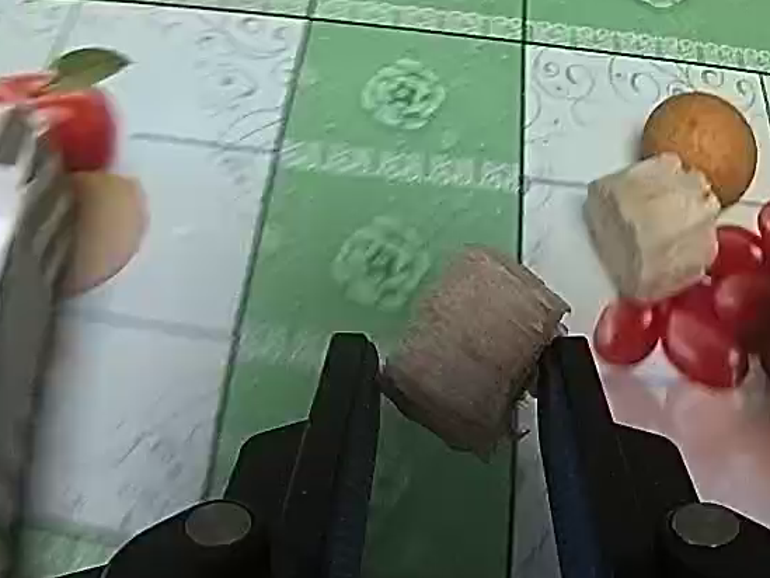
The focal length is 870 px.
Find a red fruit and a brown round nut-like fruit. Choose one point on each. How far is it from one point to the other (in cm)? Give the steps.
Red fruit: at (701, 347), depth ≈ 17.9 cm
Brown round nut-like fruit: at (693, 125), depth ≈ 18.6 cm
Difference in the image plane ≈ 4.8 cm
Depth difference = 18.6 - 17.9 = 0.7 cm
Distance = sqrt(difference in the image plane^2 + depth difference^2) = sqrt(4.8^2 + 0.7^2) = 4.9 cm
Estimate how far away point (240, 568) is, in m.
0.074
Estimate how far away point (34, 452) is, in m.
0.151
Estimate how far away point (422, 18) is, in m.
0.233
